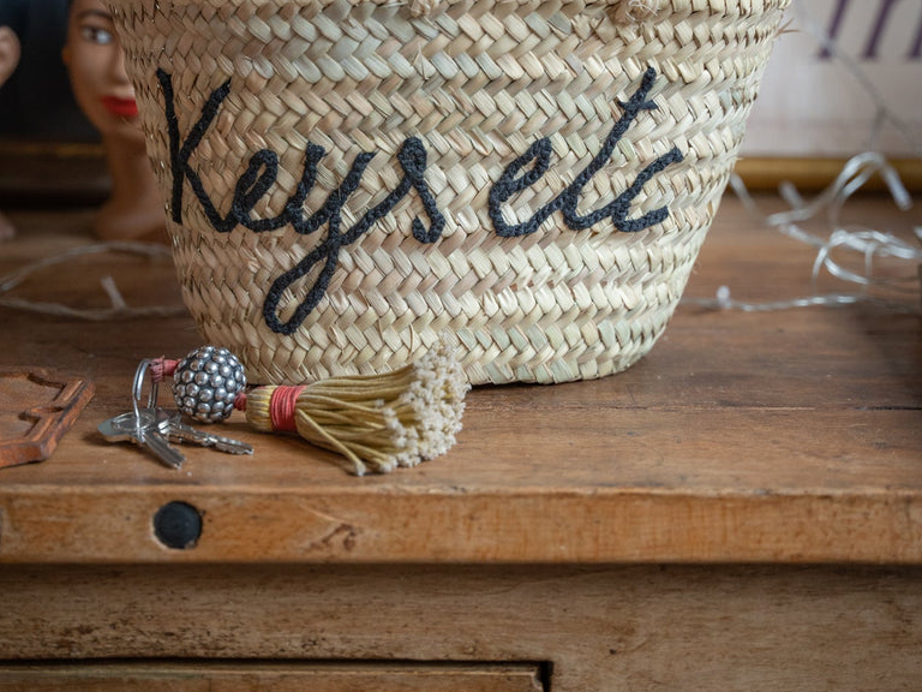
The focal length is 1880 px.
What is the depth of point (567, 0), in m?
0.69
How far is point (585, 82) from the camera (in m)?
0.70
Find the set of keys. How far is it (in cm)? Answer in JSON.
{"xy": [163, 427], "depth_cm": 70.3}
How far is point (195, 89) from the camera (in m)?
0.71
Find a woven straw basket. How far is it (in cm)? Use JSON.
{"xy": [450, 133], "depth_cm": 69.8}
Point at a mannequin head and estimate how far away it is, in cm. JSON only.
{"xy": [101, 51], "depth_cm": 94.5}
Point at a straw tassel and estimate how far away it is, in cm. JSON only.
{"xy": [366, 411], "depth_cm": 68.5}
